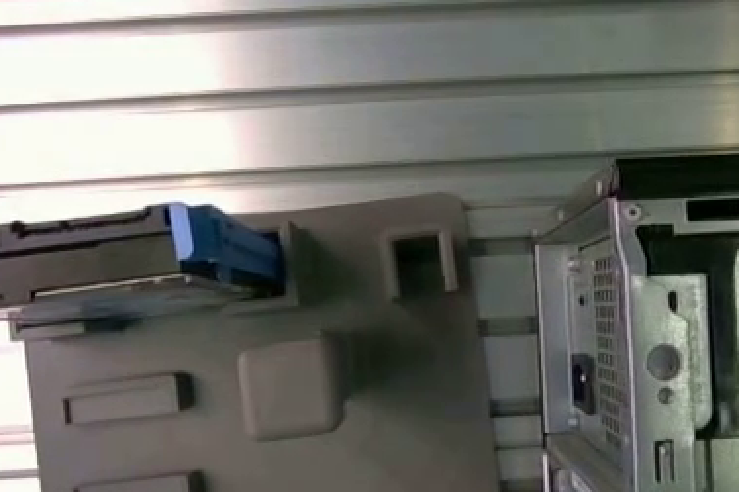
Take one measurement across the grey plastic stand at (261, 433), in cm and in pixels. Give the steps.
Physical size ≈ 21.6 cm
Endpoints: (39, 462), (486, 405)
Size in the image = √((486 − 39)² + (462 − 405)²) = 451 px
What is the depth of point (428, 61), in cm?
38.8
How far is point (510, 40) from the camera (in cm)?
39.0
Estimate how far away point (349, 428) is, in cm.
37.4
